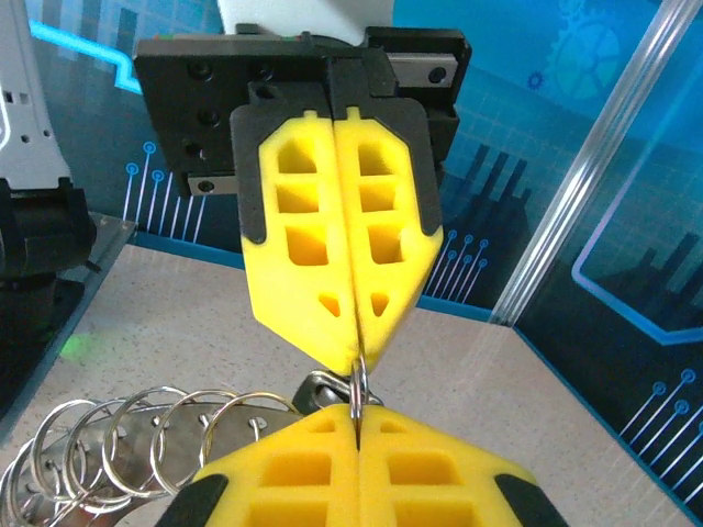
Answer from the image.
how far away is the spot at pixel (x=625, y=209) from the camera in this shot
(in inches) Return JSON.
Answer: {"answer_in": 28.5}
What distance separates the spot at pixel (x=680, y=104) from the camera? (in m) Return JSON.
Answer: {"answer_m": 0.674}
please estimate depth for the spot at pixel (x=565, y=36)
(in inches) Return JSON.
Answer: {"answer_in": 27.4}
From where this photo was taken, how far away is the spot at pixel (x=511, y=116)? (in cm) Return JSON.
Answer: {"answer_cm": 73.7}
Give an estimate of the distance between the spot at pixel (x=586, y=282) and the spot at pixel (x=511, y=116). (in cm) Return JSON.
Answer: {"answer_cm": 32.2}
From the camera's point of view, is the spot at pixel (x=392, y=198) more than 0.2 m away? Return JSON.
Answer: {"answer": false}
